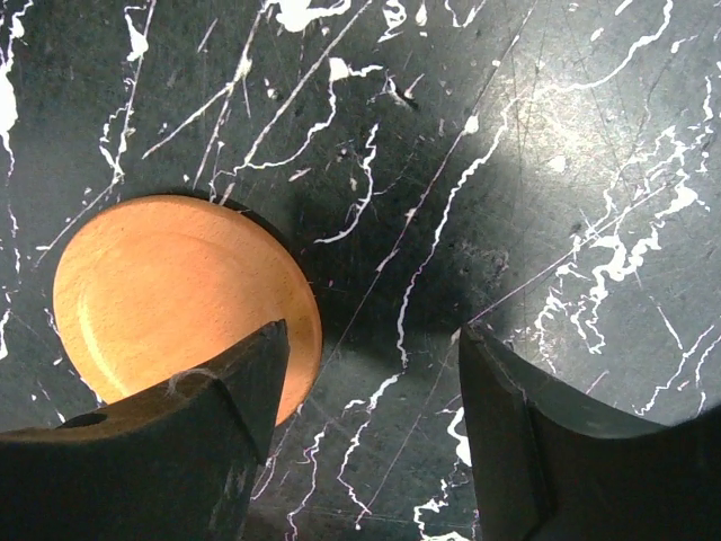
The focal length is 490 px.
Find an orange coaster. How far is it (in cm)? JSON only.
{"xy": [177, 276], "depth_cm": 15.5}
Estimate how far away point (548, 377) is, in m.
0.10
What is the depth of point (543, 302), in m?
0.15
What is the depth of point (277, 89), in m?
0.14
